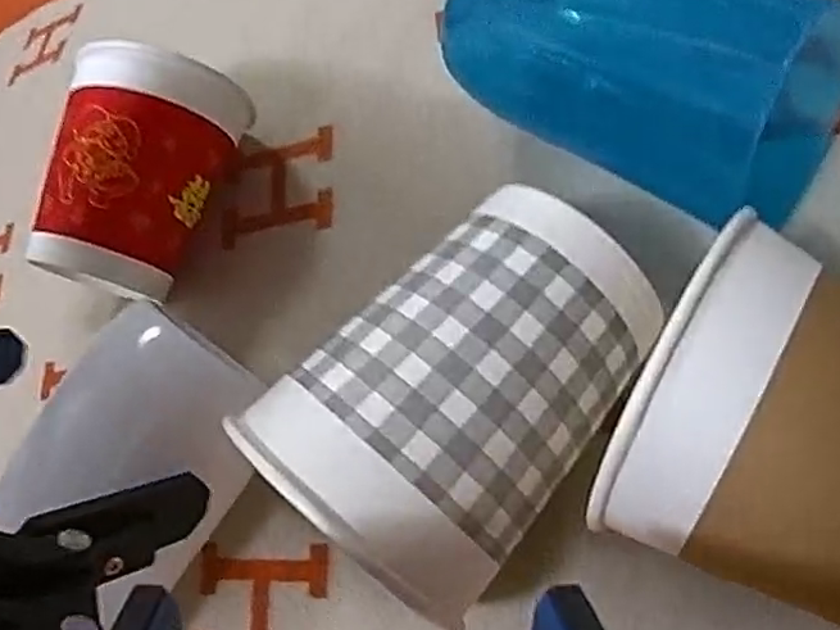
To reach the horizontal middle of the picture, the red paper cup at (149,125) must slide right.
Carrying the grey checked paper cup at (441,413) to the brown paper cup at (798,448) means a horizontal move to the right in the frame.
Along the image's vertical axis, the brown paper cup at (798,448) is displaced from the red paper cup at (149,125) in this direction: down.
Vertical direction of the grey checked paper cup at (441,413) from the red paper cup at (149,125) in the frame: down
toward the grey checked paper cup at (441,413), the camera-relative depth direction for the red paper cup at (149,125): closer
